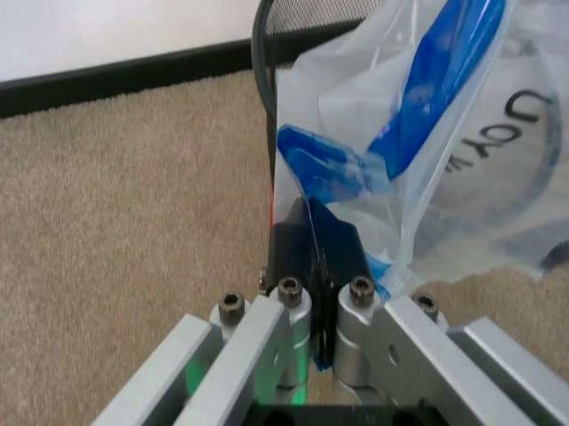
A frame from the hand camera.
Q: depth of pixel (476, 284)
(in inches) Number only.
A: 17
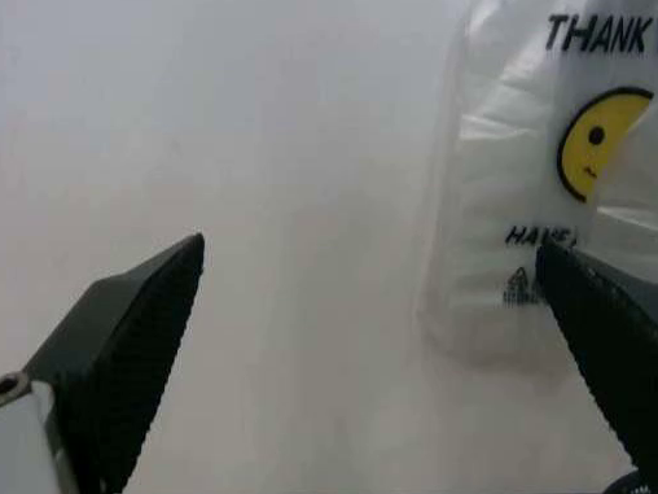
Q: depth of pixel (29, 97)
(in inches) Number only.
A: 17
